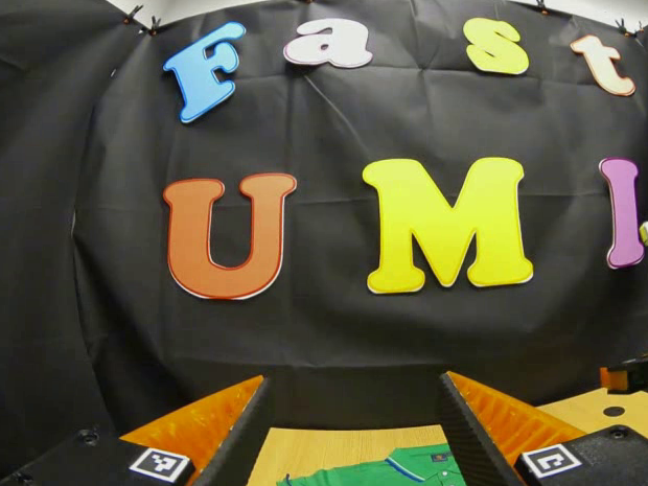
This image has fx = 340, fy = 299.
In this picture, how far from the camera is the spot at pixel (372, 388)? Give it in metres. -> 0.599 m
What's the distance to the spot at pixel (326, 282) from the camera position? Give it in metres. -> 0.638 m
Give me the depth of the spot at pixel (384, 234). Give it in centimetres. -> 63.8 cm
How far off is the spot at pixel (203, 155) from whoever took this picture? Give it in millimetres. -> 730 mm
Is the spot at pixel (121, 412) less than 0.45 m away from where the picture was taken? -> nope
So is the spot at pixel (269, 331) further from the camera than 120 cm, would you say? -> nope
